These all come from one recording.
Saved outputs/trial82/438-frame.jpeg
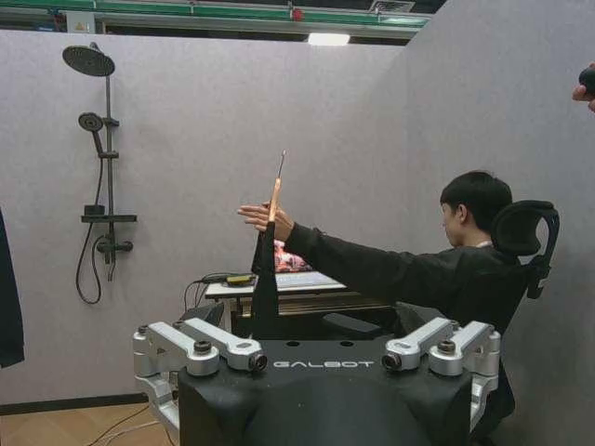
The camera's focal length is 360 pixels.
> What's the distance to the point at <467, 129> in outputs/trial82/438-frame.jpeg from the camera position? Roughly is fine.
170 cm.
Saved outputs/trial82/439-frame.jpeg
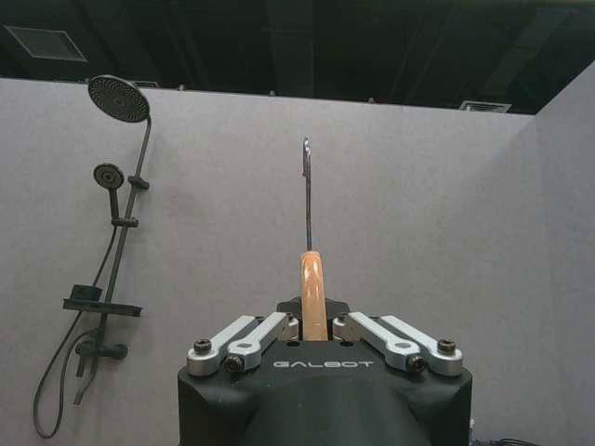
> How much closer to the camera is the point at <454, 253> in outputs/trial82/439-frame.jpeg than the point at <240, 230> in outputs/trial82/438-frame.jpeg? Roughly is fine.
65 cm.
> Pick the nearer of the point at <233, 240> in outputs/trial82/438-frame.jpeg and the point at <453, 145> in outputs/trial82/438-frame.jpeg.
The point at <453, 145> in outputs/trial82/438-frame.jpeg.
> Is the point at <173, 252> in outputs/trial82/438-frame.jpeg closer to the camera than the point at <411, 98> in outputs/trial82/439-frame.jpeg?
Yes.
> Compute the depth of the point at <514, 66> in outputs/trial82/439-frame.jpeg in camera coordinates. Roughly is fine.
343 cm.
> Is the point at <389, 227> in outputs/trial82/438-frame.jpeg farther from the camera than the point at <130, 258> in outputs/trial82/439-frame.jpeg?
Yes.
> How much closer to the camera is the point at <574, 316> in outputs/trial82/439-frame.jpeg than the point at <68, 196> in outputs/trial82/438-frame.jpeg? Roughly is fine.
70 cm.
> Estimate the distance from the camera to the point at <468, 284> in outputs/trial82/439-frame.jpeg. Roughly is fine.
150 cm.
